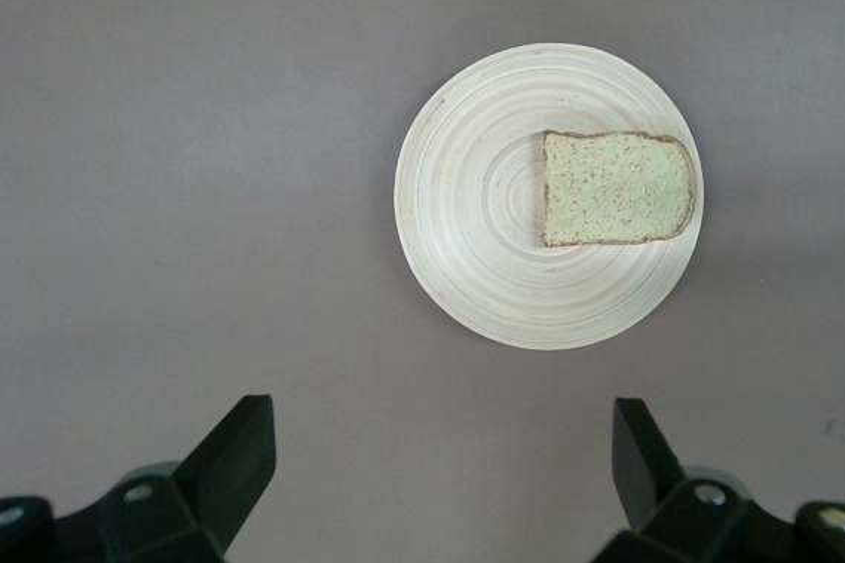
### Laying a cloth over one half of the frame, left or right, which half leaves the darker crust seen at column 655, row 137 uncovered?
Left.

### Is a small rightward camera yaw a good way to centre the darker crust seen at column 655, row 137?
Yes.

